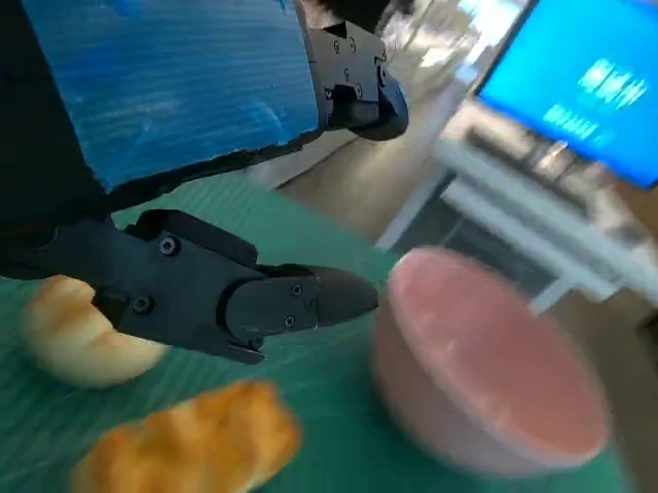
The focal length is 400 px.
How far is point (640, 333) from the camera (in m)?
2.829
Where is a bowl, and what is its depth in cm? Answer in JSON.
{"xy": [484, 370], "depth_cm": 37.5}
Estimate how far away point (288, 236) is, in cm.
44.8
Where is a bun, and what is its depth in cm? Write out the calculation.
Location: (72, 334)
Endpoints: (30, 300), (132, 378)
Size in the image = √((132 - 30)² + (378 - 300)²) = 128 px
Real size ≈ 7.0 cm
Depth = focal length · real size / size in the image = 400 · 7.0 / 128 = 21.9 cm
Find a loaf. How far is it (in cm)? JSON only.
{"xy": [190, 441], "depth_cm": 19.3}
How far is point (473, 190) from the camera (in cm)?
105.9
